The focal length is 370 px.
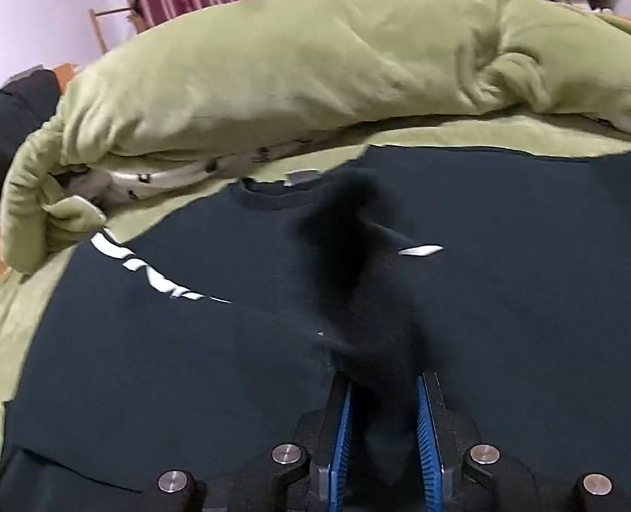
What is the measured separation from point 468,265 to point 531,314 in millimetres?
55

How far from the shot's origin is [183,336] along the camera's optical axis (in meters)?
0.256

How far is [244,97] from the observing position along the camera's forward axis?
0.406m

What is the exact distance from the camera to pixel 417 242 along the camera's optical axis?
254 millimetres

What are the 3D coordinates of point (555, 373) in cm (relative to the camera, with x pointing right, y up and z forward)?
(11.2, -5.5, 14.2)

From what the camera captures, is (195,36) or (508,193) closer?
(508,193)

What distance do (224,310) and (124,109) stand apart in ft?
1.180

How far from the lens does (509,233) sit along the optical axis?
228mm

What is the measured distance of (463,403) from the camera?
152 millimetres

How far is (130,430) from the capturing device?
0.204m

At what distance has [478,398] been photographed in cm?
15.0

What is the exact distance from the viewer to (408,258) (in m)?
0.244

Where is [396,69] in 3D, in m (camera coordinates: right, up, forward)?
(0.084, 0.219, 0.387)

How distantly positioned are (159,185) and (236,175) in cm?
12.8

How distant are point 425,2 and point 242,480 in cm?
51.5

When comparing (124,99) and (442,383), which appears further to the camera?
(124,99)

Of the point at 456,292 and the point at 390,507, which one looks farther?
the point at 456,292
